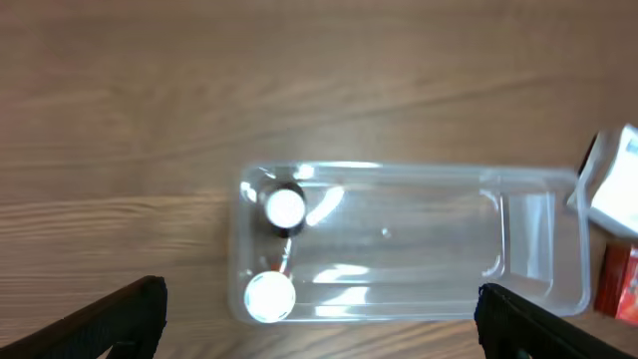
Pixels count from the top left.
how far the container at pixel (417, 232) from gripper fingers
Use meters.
Close to 0.309 m.
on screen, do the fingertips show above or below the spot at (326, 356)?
In the image, the fingertips are above the spot at (326, 356).
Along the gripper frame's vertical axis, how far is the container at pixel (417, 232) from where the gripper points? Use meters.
Move 0.151 m down.
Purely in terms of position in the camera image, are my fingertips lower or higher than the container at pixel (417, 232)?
In the camera image, the fingertips appear lower than the container at pixel (417, 232).
